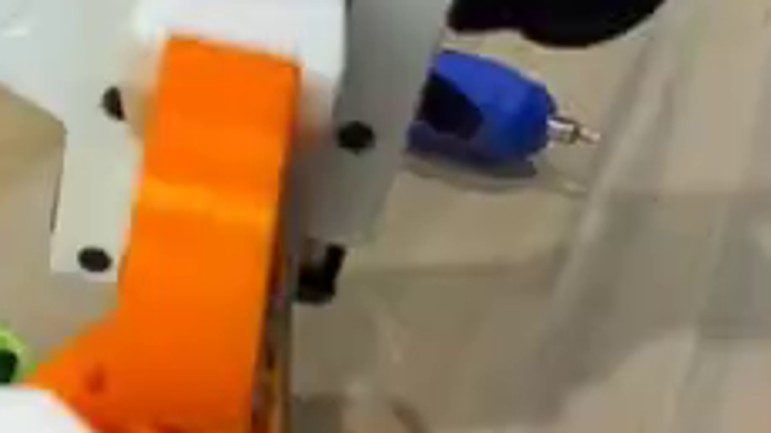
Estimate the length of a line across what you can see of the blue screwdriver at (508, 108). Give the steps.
True span: about 4.2 cm
Edge pixels: (495, 165), (518, 70)
Span in the image = sqrt((518 - 495)^2 + (165 - 70)^2) = 98 px
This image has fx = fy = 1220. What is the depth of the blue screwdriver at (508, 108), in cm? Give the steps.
Depth = focal length * true span / span in the image = 1220 * 4.2 / 98 = 52.3 cm
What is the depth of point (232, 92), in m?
0.162
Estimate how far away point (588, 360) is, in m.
0.444
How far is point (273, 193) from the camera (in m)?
0.156
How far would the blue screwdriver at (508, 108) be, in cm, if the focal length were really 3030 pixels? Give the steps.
Depth = focal length * true span / span in the image = 3030 * 4.2 / 98 = 129.9 cm
